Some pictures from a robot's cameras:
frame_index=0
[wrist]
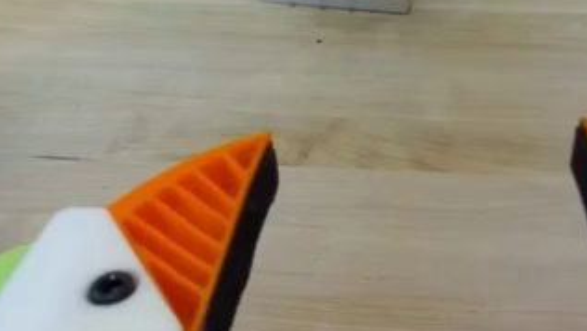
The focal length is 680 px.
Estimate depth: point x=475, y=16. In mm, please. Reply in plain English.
From the look of it, point x=475, y=16 is 514 mm from the camera.

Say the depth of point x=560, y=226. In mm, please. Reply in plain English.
The camera is separated from point x=560, y=226 by 357 mm.

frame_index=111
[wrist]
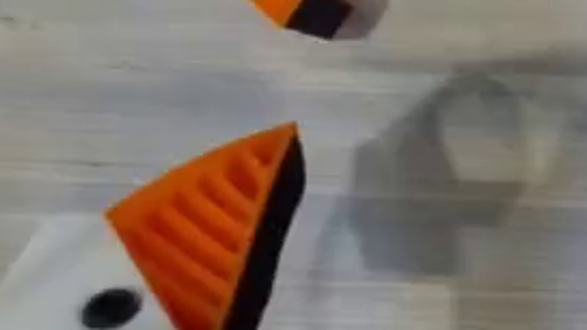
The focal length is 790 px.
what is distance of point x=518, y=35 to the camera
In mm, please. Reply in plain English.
Point x=518, y=35 sits 331 mm from the camera.

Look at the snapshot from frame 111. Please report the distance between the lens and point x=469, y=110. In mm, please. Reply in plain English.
From the look of it, point x=469, y=110 is 339 mm from the camera.

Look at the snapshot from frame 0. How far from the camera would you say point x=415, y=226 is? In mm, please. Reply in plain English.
The distance between the lens and point x=415, y=226 is 371 mm.

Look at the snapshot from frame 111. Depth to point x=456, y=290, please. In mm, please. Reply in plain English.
The z-distance from the camera to point x=456, y=290 is 347 mm.

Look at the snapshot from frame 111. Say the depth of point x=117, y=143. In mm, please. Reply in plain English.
The camera's distance to point x=117, y=143 comes out to 375 mm.

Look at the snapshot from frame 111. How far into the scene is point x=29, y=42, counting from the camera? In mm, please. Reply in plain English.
The distance from the camera to point x=29, y=42 is 379 mm.

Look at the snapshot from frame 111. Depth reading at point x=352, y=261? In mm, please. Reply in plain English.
Seen from the camera, point x=352, y=261 lies at a depth of 356 mm.

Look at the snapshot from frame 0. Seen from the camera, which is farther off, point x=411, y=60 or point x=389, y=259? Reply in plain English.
Looking at point x=411, y=60 and point x=389, y=259, the one further back is point x=411, y=60.

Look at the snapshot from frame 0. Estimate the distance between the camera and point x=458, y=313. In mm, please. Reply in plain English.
Relative to the camera, point x=458, y=313 sits at a depth of 329 mm.

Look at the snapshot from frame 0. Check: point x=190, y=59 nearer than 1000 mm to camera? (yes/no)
Yes

